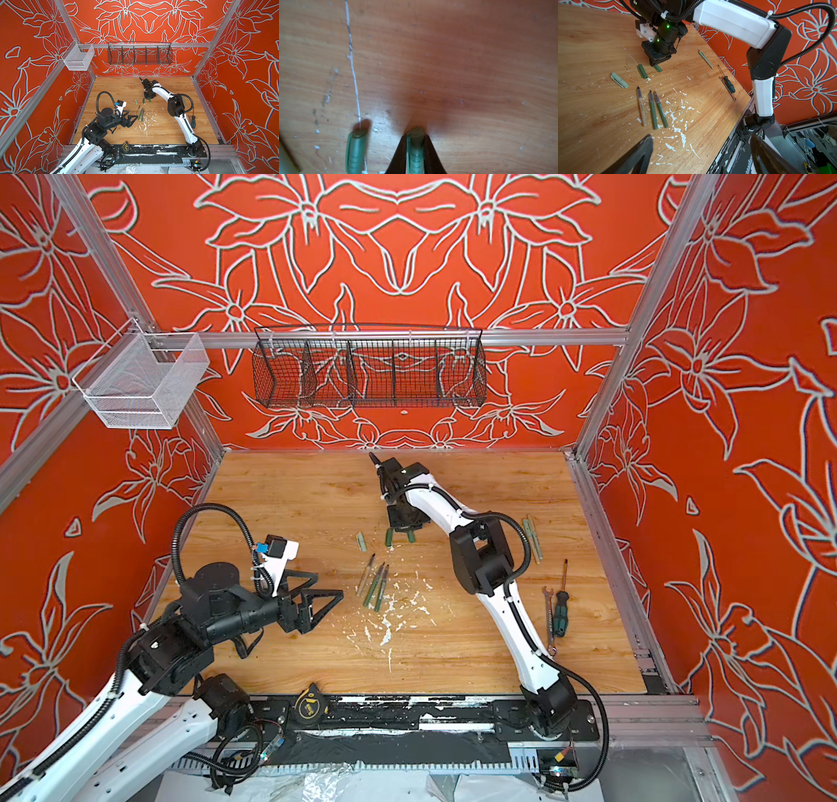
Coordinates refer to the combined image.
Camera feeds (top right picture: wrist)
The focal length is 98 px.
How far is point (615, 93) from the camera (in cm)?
28.3
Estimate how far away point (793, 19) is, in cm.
51.6
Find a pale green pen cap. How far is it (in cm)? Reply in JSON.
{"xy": [619, 78], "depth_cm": 29.9}
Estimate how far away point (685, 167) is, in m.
0.28
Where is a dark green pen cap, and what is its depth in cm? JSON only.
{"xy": [642, 71], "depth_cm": 35.3}
